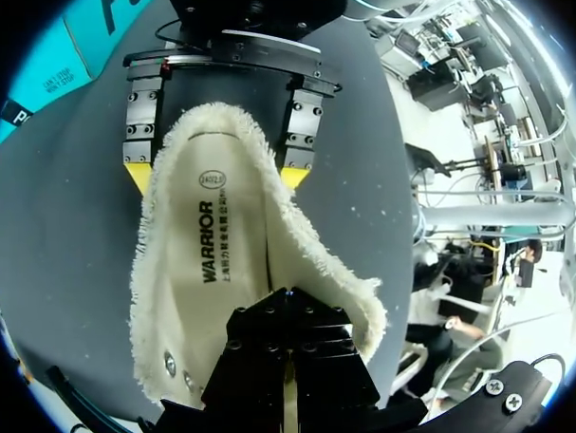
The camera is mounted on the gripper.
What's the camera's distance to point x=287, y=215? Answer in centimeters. The depth is 9.9cm.
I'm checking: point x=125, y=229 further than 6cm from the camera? yes
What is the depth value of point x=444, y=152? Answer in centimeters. Around 183.4cm.
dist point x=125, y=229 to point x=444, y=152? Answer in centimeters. That's roughly 280.8cm.
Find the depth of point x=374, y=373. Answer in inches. I'd estimate 8.3in.
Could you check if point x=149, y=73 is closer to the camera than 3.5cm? no
